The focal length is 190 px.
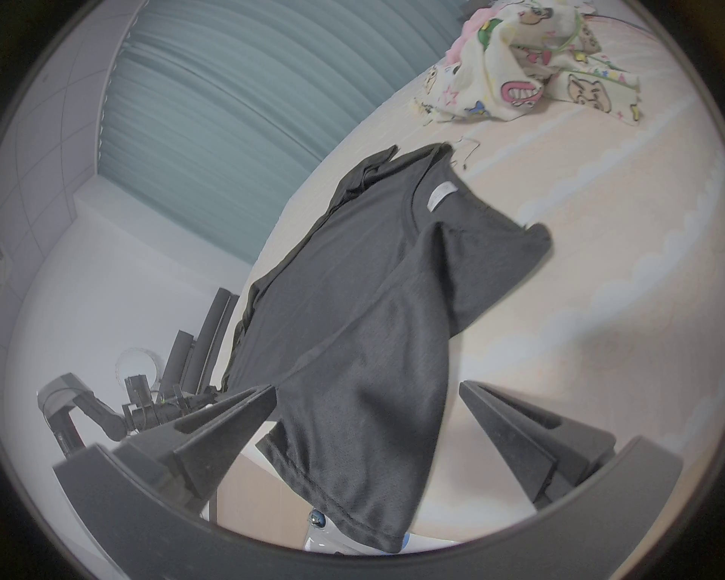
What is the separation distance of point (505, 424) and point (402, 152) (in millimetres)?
353

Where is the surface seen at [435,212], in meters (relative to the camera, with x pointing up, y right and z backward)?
(0.069, 0.064, -0.158)

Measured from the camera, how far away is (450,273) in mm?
122

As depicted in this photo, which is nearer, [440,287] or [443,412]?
[443,412]

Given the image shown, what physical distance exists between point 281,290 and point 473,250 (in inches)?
13.17

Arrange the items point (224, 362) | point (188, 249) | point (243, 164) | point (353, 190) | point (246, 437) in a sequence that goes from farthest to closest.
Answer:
1. point (188, 249)
2. point (243, 164)
3. point (224, 362)
4. point (353, 190)
5. point (246, 437)

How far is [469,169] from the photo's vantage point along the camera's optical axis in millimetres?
155

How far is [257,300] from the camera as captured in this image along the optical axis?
1.581ft

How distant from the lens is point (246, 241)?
2.051 meters

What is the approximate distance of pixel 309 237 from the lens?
38.1cm

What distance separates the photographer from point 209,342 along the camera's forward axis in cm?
165.7

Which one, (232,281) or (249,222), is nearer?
(249,222)

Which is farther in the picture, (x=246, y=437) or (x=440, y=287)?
(x=440, y=287)

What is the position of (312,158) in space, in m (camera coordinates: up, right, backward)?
(1.072, -0.403, -1.383)

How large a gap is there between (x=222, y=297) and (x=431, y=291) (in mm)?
2469

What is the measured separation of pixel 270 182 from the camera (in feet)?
5.000

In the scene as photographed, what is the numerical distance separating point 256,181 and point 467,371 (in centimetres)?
201.5

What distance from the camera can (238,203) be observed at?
1.656 m

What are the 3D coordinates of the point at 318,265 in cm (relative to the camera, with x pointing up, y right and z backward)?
(3.7, -6.5, -28.4)

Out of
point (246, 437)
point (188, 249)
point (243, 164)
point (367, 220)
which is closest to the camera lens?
point (246, 437)

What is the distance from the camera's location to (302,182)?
60.90 inches

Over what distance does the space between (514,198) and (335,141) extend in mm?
1628

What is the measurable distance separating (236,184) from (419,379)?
211.7 cm
